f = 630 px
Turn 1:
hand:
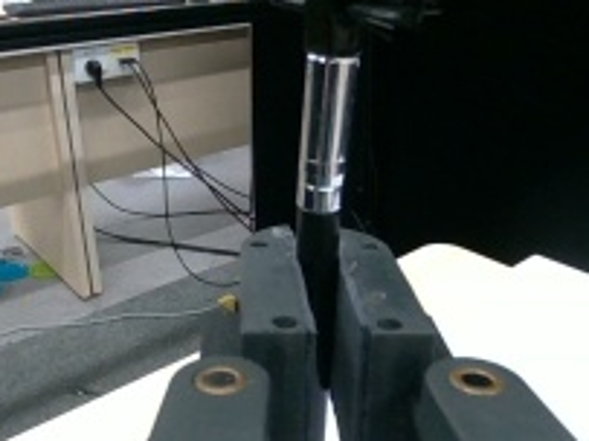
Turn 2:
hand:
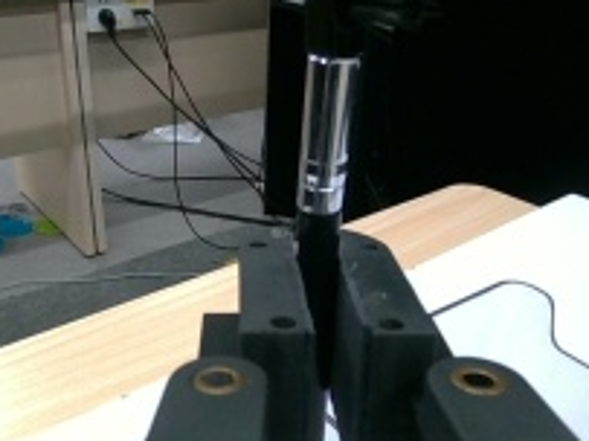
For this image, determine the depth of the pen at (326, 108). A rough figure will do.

approx. 9 cm

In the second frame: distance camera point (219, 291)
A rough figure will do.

approx. 42 cm

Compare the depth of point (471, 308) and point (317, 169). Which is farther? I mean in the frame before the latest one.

point (471, 308)

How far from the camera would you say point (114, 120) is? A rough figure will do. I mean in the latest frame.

approx. 150 cm

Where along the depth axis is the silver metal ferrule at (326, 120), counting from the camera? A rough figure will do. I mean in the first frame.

approx. 9 cm

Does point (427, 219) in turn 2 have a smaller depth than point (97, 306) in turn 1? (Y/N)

Y

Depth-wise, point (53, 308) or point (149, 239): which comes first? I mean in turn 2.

point (53, 308)

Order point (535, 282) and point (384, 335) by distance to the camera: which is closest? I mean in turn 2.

point (384, 335)

